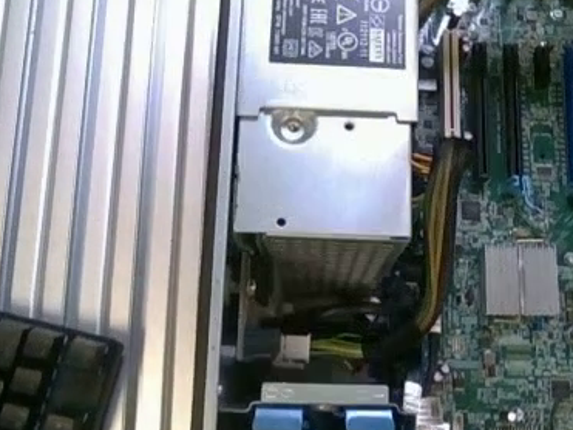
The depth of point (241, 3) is 0.233 meters.
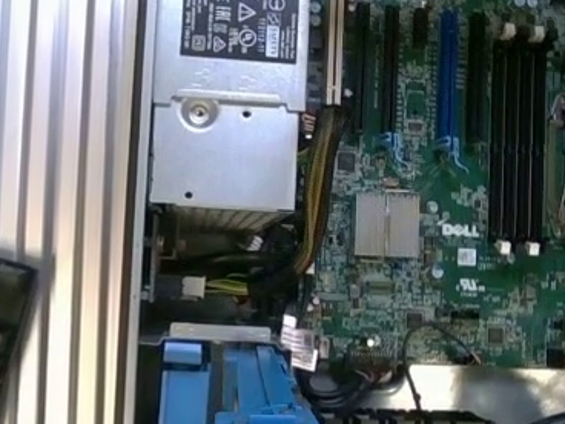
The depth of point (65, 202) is 0.410 meters.
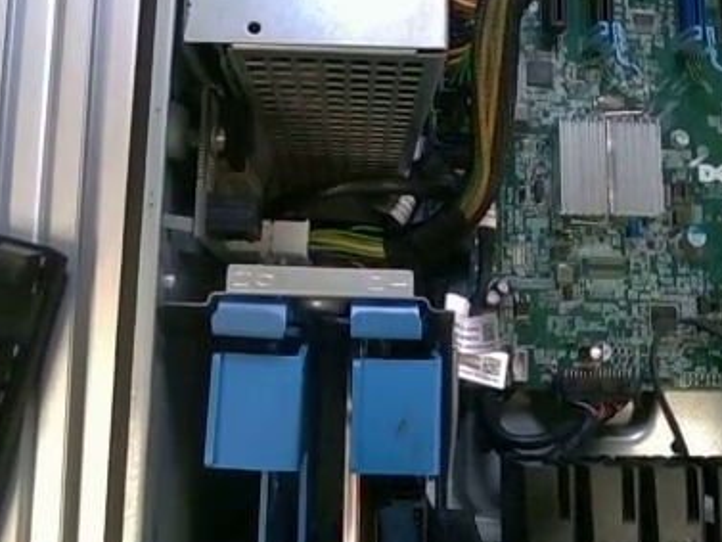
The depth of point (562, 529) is 0.233 meters.
